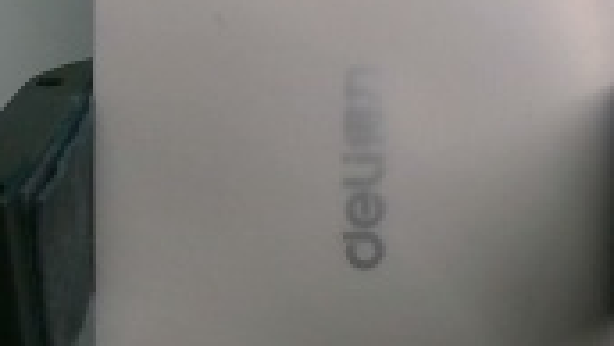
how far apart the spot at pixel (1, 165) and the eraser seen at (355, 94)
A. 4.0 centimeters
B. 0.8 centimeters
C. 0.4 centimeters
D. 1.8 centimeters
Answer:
A
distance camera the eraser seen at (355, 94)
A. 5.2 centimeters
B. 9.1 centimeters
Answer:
B
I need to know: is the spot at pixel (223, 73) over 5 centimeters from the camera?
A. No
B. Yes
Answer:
B
